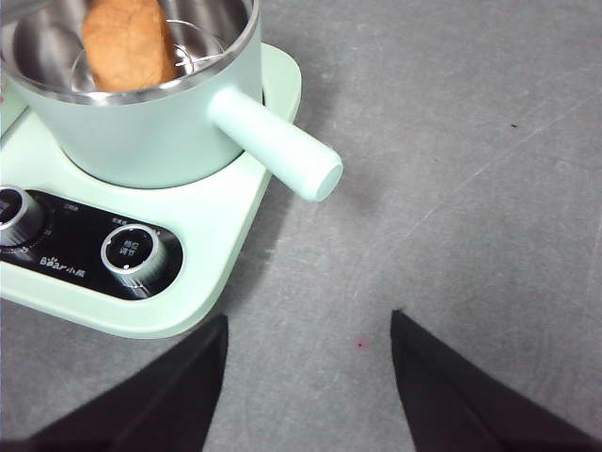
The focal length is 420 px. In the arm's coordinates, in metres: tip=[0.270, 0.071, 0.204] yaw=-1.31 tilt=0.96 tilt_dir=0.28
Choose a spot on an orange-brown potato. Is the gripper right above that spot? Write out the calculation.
Orange-brown potato: at (127, 41)
Going straight down, the gripper lands at: (313, 429)
Gap right in the image ≈ -0.105 m
Gap up in the image ≈ 0.179 m
Image right, in the arm's axes = (cos(yaw), sin(yaw)) = (cos(-1.31), sin(-1.31)) = (0.258, -0.966)
Image up, in the arm's axes = (-sin(yaw), cos(yaw)) = (0.966, 0.258)
Move = gap right × image right + gap up × image up = -0.105 × (0.258, -0.966) + 0.179 × (0.966, 0.258) = (0.146, 0.148) m
New position = tip + move = (0.270, 0.071) + (0.146, 0.148) = (0.416, 0.219) m
Distance to move = √(0.146² + 0.148²) = 0.208 m
Lined up (within 0.02 m)? 0.208 ≥ 0.02, so no
